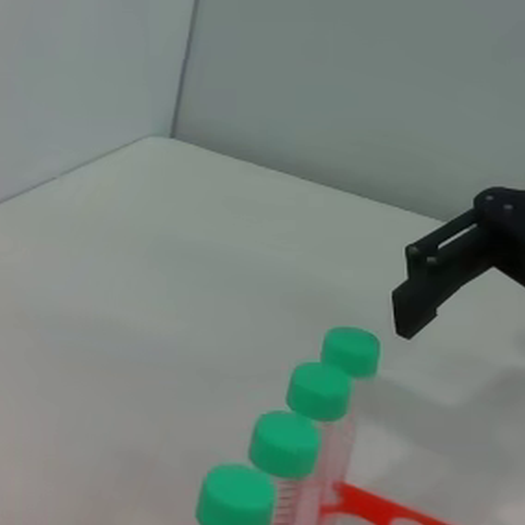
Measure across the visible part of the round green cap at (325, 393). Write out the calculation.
Real size ≈ 2.0 cm
Edge pixels: (289, 384), (348, 399)
Size in the image = √((348 − 289)² + (399 − 384)²) = 61 px
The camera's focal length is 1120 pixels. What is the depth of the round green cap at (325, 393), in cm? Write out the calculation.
Distance = focal length × real size ÷ size in the image = 1120 × 2.0 ÷ 61 = 36.7 cm
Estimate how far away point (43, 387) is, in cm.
55.3
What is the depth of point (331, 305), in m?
0.72
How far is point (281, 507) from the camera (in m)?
0.34
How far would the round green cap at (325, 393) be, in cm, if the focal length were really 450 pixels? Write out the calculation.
Distance = focal length × real size ÷ size in the image = 450 × 2.0 ÷ 61 = 14.8 cm
